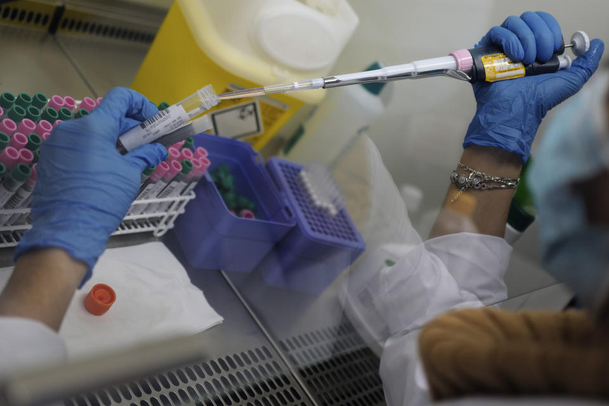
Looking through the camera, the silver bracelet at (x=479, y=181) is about seventy-three centimetres away.
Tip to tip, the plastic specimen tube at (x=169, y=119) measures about nine centimetres.
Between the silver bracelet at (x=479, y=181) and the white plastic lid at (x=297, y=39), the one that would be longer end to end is the white plastic lid.
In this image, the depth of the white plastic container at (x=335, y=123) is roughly ninety-three centimetres.
